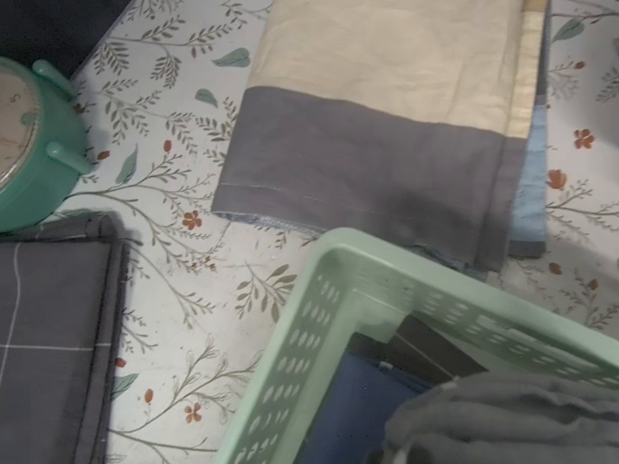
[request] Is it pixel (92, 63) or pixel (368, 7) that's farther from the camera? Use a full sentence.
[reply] Between pixel (92, 63) and pixel (368, 7), the one lying at greater depth is pixel (92, 63).
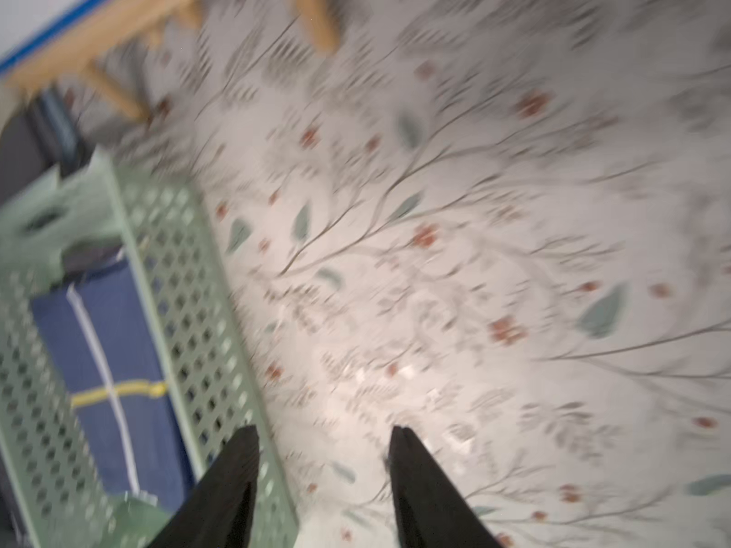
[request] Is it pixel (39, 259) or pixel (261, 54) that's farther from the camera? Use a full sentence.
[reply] Between pixel (39, 259) and pixel (261, 54), the one lying at greater depth is pixel (39, 259).
